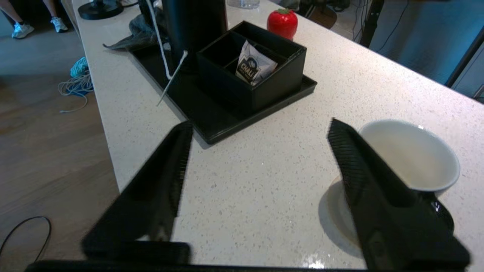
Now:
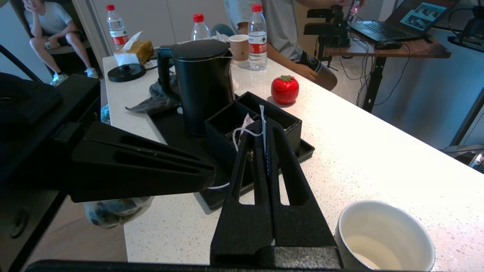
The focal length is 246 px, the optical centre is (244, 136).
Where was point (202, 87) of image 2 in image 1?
[193, 11]
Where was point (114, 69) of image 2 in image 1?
[85, 5]
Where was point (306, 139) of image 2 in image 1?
[307, 75]
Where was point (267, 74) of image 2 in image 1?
[261, 14]
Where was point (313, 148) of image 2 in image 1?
[315, 82]
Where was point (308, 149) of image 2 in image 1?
[310, 83]
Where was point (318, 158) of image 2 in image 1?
[320, 93]
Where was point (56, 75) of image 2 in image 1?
[17, 25]
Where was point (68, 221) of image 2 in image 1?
[52, 179]
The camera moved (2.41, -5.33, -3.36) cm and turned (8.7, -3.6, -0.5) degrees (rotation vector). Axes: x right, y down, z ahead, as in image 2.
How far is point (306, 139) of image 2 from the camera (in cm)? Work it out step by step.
Match in image 1: (307, 75)
Lens distortion: small
Corrected for the turn = (307, 75) rotated by (-8.7, 3.6, 0.5) degrees = (322, 113)
Disparity in y = 113 - 139 = -26 px
Pixels from centre = 113 - 136 = -23 px
Depth = (focal length * move down - pixels from centre * move ahead) / disparity = (246 * (-5.33) - (-23) * (-3.36)) / (-26) = (-1311.18 - 77.28) / (-26) = -1388.46 / (-26) = 53.4 cm
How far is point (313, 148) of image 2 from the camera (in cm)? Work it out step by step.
Match in image 1: (315, 82)
Lens distortion: small
Corrected for the turn = (315, 82) rotated by (-8.7, 3.6, 0.5) degrees = (331, 120)
Disparity in y = 120 - 148 = -28 px
Pixels from centre = 120 - 136 = -16 px
Depth = (focal length * move down - pixels from centre * move ahead) / disparity = (246 * (-5.33) - (-16) * (-3.36)) / (-28) = (-1311.18 - 53.76) / (-28) = -1364.94 / (-28) = 48.7 cm
